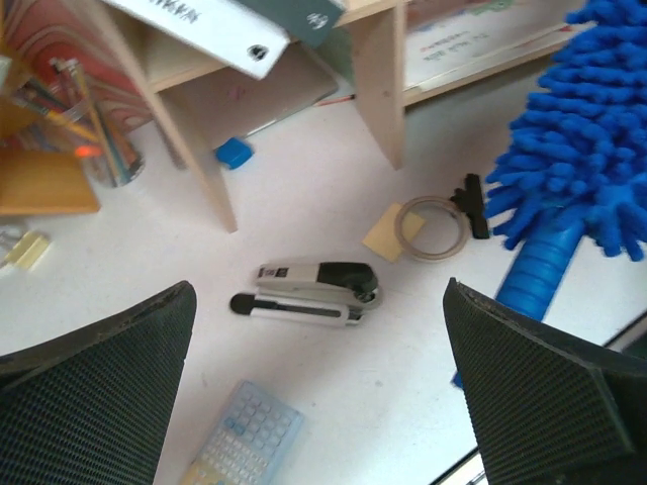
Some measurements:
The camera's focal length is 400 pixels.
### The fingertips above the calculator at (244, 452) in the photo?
Yes.

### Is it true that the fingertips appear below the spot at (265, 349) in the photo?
No.

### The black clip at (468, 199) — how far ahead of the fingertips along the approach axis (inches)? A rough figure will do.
11 inches.

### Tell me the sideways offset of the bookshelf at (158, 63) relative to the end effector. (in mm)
Left 151 millimetres.

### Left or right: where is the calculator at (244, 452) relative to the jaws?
Left.

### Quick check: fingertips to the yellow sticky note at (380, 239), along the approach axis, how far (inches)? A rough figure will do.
10 inches.

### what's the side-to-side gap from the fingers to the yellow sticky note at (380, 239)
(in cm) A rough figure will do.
Right 8 centimetres.

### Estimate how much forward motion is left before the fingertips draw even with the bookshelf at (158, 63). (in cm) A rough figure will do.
28 centimetres.

